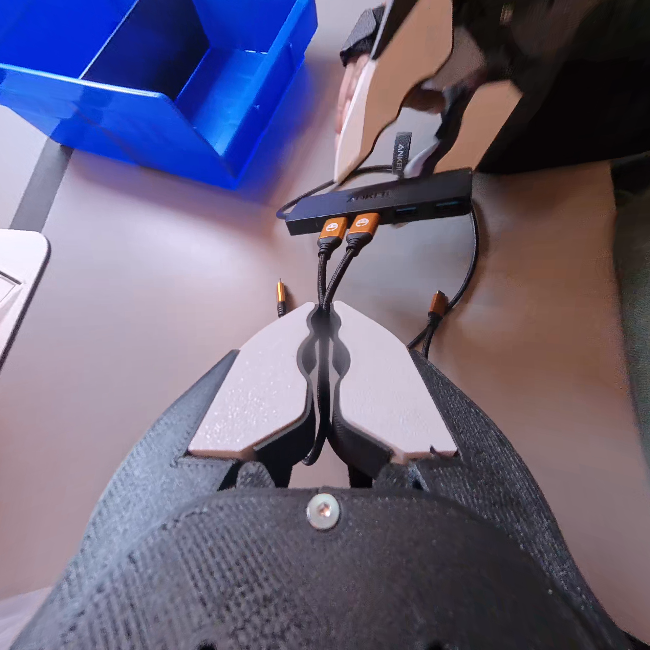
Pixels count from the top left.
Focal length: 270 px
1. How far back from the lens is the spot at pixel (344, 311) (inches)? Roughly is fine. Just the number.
5
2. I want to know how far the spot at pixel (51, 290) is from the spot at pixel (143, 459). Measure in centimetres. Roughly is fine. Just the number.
34
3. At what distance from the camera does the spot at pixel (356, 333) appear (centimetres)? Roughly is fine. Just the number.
10
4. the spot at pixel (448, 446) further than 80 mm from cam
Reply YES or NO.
NO
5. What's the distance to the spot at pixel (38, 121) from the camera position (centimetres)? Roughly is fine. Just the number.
29
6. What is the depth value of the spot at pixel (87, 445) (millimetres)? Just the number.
235
